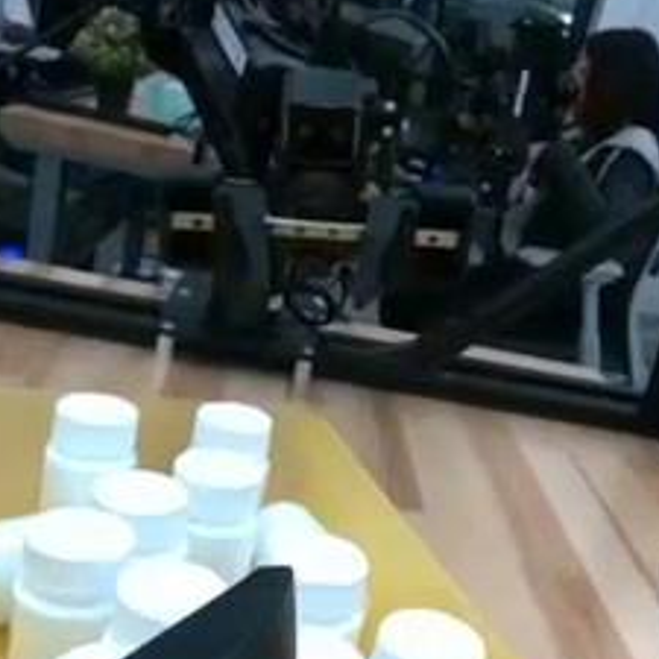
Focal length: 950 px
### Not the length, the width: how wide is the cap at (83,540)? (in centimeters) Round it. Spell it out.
three centimetres

